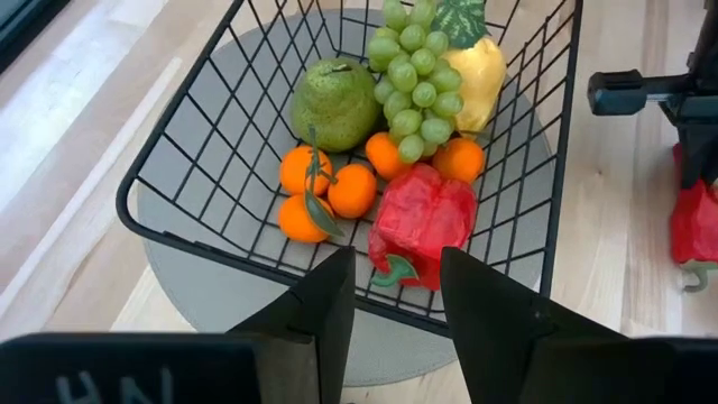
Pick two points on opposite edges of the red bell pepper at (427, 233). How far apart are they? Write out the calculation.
Physical span ≈ 6.2 cm
Edges: (377, 215), (461, 246)
Span in pixels = sqrt((461 - 377)^2 + (246 - 215)^2) = 90 px
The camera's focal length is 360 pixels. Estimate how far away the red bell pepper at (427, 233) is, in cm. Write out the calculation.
Depth = focal length * physical span / span in pixels = 360 * 6.2 / 90 = 24.8 cm
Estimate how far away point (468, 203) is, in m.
0.268
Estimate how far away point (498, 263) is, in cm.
29.9
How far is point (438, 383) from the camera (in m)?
0.279
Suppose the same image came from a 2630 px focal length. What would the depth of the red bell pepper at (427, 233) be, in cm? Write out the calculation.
Depth = focal length * physical span / span in pixels = 2630 * 6.2 / 90 = 181.2 cm
